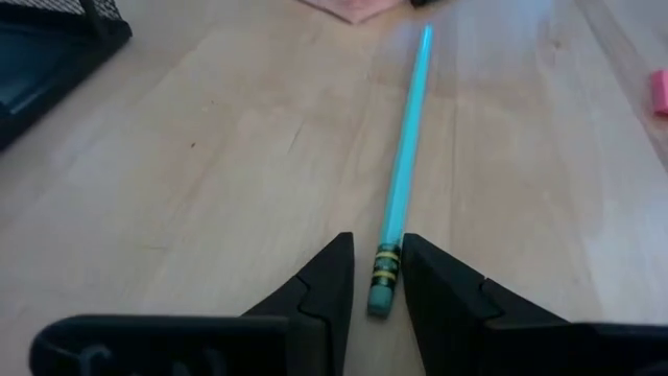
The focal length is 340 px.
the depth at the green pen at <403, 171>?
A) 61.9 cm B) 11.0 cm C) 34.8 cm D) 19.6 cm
B) 11.0 cm
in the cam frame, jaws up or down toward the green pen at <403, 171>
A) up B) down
A) up
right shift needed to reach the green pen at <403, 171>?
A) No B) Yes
B) Yes
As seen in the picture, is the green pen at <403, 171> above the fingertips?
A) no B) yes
B) yes
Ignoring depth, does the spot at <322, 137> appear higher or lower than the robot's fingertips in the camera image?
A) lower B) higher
B) higher
